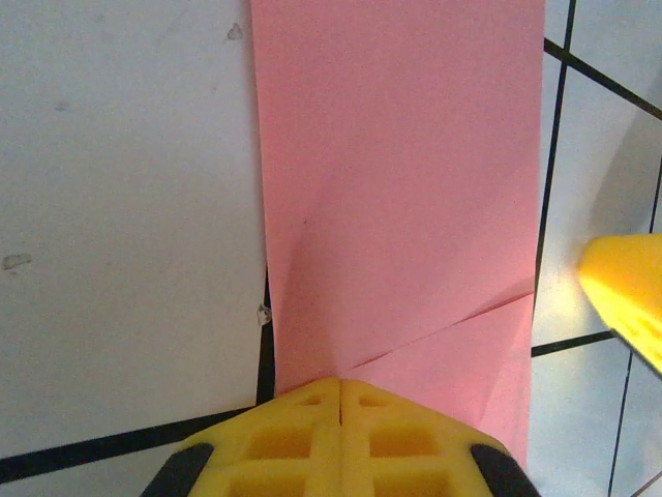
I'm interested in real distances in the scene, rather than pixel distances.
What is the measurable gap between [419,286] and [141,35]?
0.264 ft

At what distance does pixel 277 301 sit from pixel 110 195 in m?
0.036

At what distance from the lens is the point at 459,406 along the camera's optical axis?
0.123 metres

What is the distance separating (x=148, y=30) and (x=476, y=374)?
0.121 meters

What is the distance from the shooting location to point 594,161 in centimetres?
15.3

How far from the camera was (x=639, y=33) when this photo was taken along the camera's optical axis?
16.1 centimetres

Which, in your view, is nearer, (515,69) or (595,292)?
(515,69)

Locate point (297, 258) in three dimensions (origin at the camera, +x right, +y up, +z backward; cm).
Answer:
(-0.7, -0.2, -8.4)

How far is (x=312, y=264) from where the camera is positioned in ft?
0.285

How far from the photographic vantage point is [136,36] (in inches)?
2.47

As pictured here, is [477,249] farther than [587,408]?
No

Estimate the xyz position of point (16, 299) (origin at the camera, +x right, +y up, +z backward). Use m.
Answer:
(-0.045, -0.007, -0.058)

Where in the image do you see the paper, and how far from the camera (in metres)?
(398, 186), 0.098 metres

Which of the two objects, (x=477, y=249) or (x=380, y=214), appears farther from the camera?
(x=477, y=249)

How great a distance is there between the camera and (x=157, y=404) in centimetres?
7.2

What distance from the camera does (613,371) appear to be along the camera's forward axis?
190 millimetres

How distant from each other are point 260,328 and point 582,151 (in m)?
0.135

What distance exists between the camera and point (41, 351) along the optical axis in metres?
0.061
